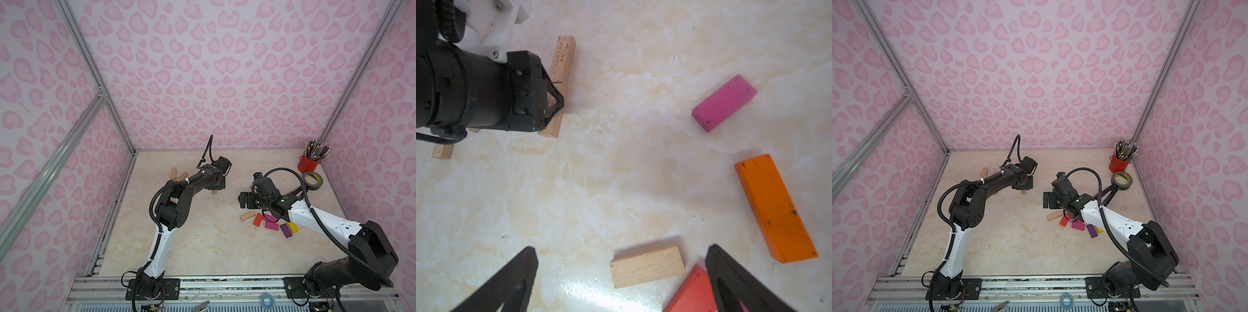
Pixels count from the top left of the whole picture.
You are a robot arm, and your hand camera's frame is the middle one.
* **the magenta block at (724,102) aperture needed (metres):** 0.03
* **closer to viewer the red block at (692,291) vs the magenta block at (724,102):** red block
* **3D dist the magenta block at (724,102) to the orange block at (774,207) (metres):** 0.11
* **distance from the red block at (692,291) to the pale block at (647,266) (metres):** 0.04
